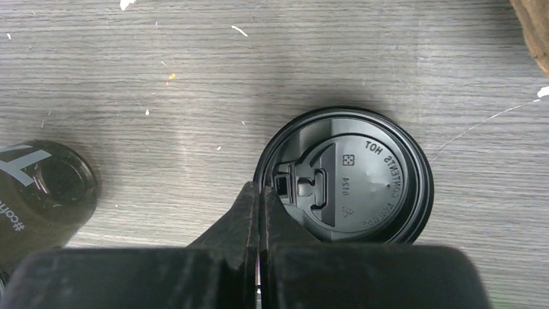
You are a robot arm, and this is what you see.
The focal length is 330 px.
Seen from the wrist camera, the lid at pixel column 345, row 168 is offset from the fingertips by 4.2 cm to the right.
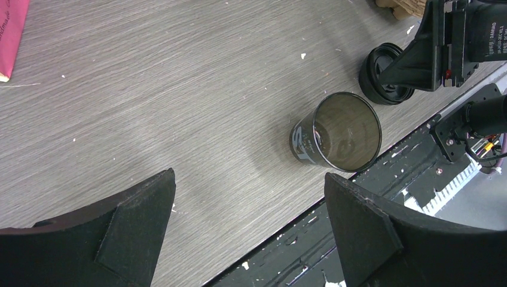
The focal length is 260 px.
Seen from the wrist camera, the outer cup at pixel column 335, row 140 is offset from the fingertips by 11.5 cm to the right.
